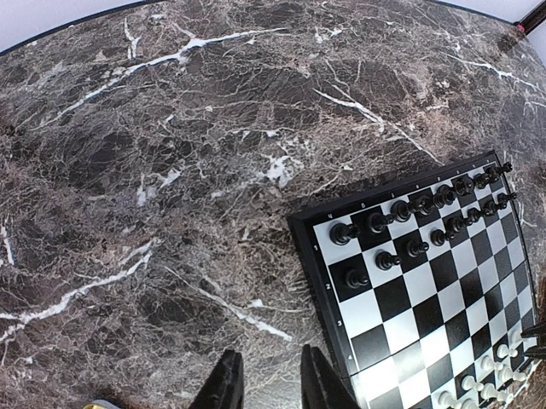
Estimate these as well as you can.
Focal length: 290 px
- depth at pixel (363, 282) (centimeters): 19.9
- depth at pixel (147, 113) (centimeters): 24.2
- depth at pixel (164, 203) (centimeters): 22.9
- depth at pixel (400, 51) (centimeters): 30.7
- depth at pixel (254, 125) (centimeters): 25.4
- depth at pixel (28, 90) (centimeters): 22.9
